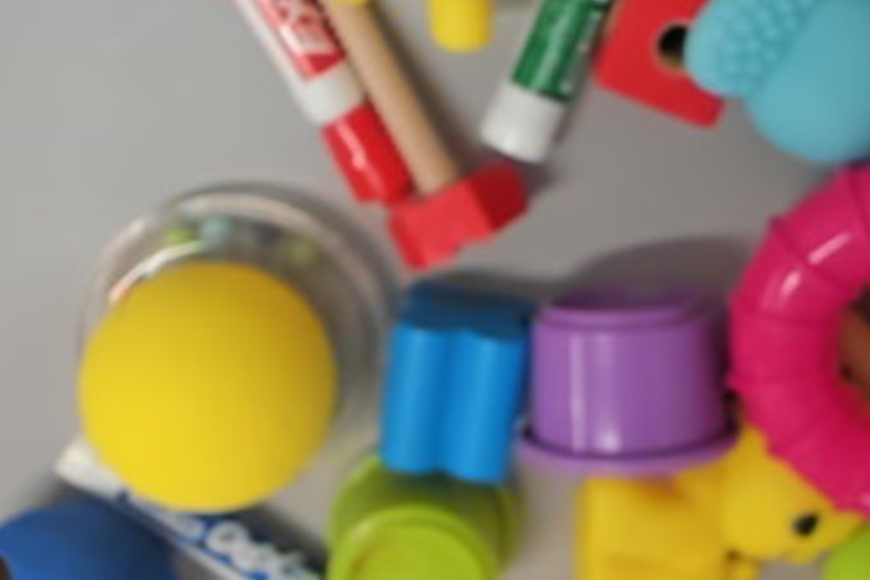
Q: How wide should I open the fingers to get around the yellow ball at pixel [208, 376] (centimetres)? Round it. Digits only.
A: 6
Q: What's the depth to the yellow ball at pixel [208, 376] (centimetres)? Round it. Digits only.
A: 31
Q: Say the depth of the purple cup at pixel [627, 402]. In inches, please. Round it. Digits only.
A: 13
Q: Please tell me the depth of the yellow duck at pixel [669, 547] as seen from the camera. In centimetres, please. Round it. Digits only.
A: 35
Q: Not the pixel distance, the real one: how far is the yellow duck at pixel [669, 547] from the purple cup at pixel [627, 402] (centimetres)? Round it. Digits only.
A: 5
